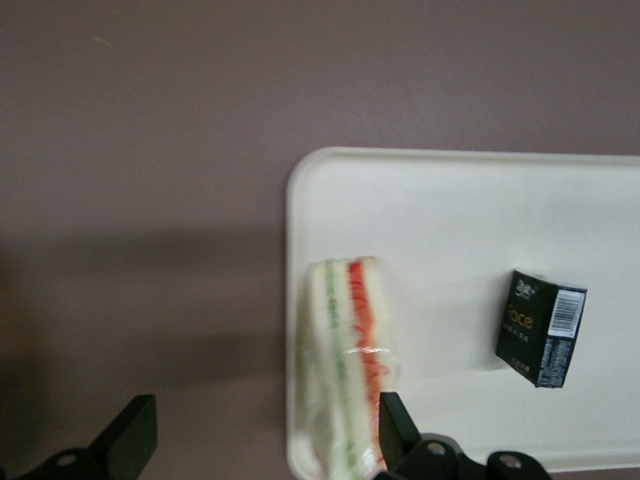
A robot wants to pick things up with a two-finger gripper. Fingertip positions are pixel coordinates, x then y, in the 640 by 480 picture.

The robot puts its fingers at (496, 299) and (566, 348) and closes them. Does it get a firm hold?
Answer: Yes

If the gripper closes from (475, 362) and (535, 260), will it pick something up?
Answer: No

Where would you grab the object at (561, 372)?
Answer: [[518, 379], [548, 269]]

